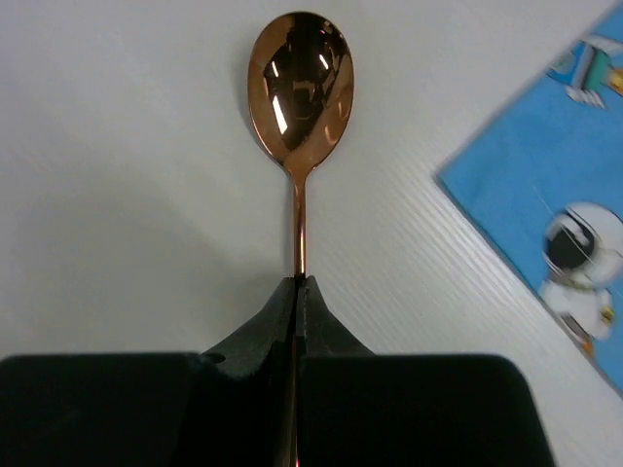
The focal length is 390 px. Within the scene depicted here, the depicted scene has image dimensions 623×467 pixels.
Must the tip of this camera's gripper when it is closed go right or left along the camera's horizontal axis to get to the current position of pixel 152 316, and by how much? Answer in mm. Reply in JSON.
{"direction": "left", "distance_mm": 59}

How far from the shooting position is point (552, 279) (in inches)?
6.31

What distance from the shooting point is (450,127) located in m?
0.155

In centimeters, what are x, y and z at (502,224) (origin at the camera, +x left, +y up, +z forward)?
(-7.8, 0.5, 15.8)

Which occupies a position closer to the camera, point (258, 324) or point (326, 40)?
point (258, 324)

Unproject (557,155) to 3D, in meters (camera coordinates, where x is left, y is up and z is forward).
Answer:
(-0.101, 0.033, 0.157)

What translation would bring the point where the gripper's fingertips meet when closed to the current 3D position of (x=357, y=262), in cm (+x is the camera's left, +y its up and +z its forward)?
(-2.3, 0.9, 0.7)

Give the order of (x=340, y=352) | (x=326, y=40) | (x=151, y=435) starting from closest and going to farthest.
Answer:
1. (x=151, y=435)
2. (x=340, y=352)
3. (x=326, y=40)

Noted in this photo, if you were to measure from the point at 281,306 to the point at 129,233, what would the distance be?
7.9cm

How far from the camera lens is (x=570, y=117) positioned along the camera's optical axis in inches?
6.16

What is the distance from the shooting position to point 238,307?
155 millimetres

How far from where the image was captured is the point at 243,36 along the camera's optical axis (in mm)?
149

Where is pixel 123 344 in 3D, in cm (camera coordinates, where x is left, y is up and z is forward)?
(7.7, -4.4, 15.4)

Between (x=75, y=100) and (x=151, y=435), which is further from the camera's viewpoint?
(x=75, y=100)

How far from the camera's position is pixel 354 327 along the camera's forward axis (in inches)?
6.22

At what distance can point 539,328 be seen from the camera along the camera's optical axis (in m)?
0.162

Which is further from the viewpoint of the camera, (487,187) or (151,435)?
(487,187)

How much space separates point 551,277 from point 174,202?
0.518ft

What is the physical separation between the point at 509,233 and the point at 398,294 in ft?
0.172

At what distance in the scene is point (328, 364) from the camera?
3.3 cm

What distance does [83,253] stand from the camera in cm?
15.1

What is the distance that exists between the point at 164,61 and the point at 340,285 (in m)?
0.112

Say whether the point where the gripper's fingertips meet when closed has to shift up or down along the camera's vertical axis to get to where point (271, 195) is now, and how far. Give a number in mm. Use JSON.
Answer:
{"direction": "up", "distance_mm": 36}

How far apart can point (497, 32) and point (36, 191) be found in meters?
0.194

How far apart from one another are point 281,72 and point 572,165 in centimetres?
12.4

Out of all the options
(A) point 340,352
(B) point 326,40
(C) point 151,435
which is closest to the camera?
(C) point 151,435

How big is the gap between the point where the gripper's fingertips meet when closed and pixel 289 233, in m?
0.022
